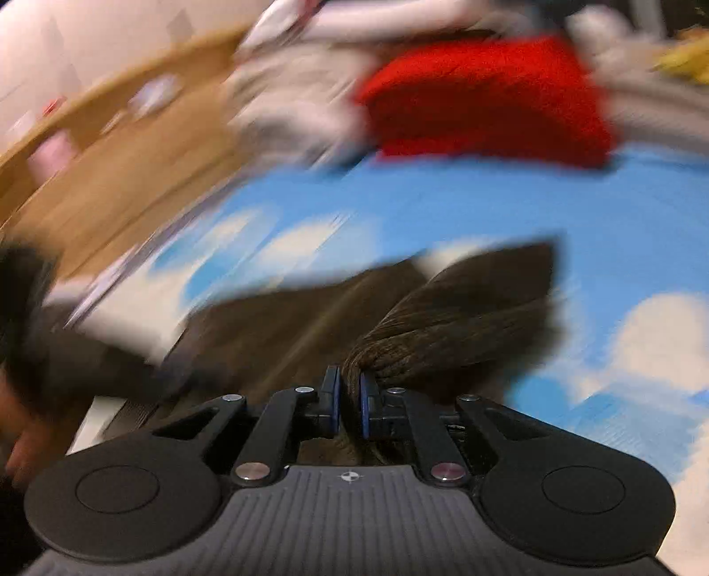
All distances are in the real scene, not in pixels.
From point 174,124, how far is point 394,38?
77.8 cm

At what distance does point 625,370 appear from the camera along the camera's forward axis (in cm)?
22.8

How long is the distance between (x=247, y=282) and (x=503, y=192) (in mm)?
465

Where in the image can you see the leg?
(461, 310)

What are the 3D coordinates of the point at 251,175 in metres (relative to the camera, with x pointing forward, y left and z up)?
(1.084, 0.363, 0.437)

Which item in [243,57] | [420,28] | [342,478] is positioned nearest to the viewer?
[342,478]

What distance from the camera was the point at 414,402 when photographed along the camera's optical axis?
92mm

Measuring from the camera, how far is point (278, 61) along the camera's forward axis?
31.09 inches

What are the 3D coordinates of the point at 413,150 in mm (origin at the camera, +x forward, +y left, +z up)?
(717, -142, 349)

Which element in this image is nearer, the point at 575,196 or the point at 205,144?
the point at 575,196

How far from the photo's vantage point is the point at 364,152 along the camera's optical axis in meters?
0.834

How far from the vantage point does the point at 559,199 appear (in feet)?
1.467

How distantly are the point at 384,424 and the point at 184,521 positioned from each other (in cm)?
6.1

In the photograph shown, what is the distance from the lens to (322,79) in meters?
0.755

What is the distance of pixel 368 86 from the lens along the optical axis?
0.647 m

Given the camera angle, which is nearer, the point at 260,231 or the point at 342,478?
the point at 342,478

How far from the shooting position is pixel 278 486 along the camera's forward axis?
53 millimetres

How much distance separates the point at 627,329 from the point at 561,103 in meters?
0.415
